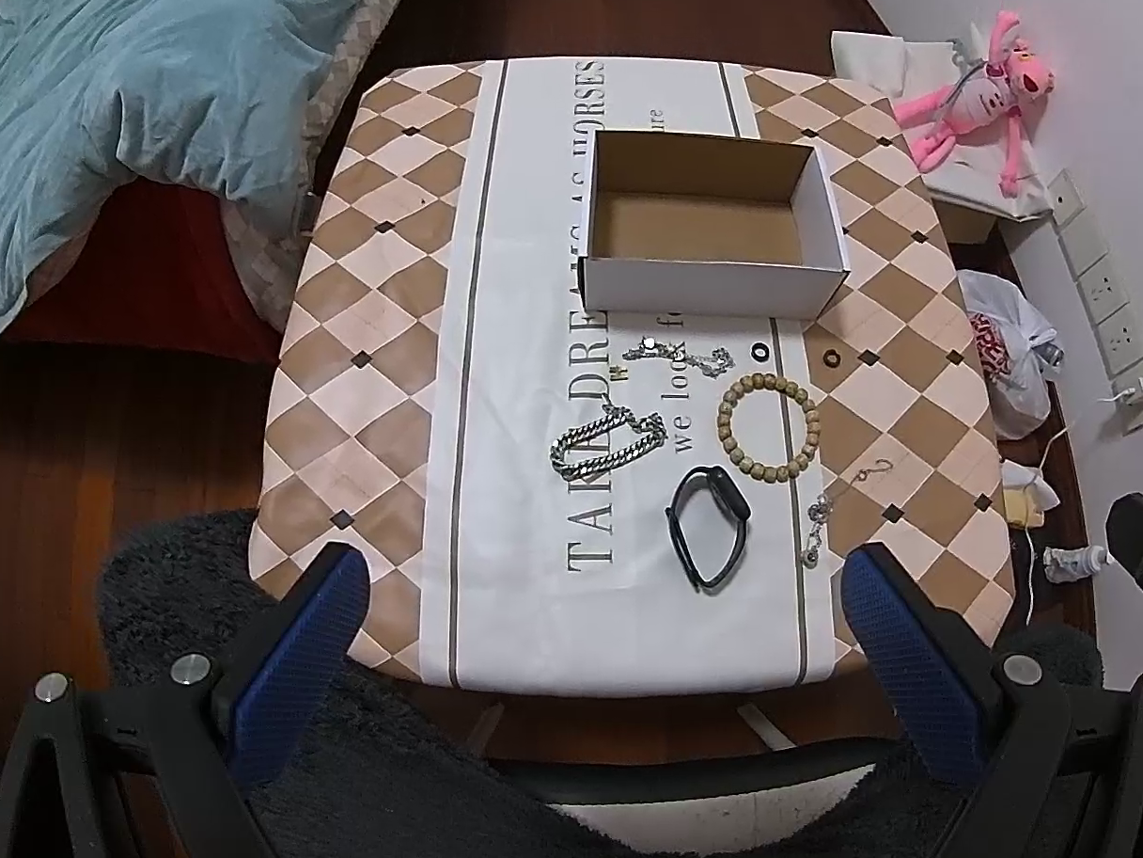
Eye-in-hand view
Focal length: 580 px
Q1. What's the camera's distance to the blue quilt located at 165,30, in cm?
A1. 35.4 cm

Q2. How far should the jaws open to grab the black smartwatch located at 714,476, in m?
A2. 0.053 m

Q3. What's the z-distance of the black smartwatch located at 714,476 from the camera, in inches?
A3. 14.0 in

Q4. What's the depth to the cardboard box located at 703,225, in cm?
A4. 44.8 cm

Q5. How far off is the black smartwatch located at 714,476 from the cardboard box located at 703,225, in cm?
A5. 20.7 cm

